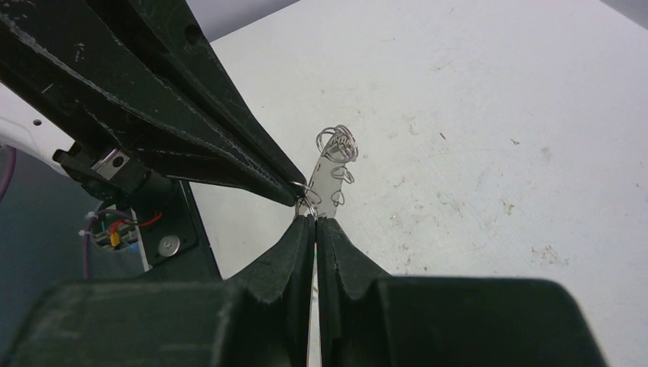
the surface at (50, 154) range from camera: 33.5 centimeters.
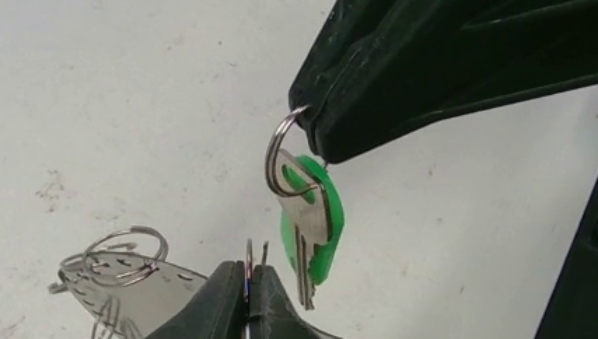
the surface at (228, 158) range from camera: 47.7 centimeters.
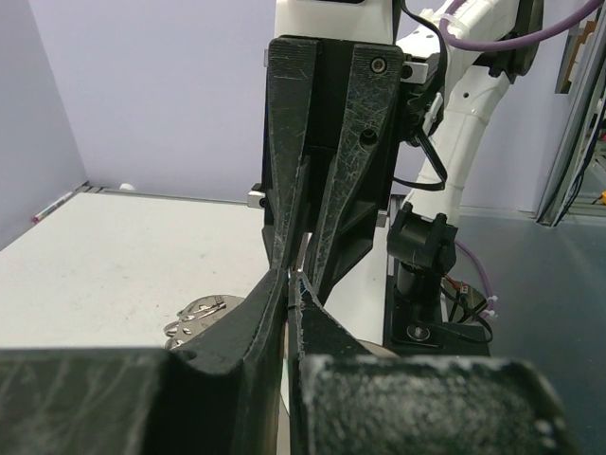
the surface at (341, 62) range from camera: 18.9 centimeters.
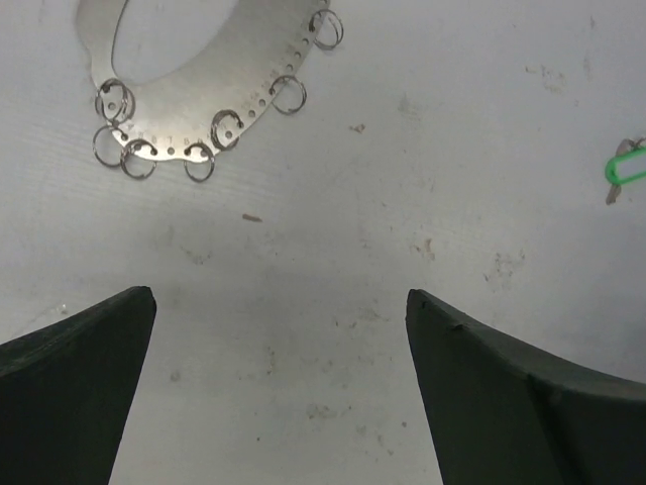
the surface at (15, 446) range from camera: 7.3 centimeters.
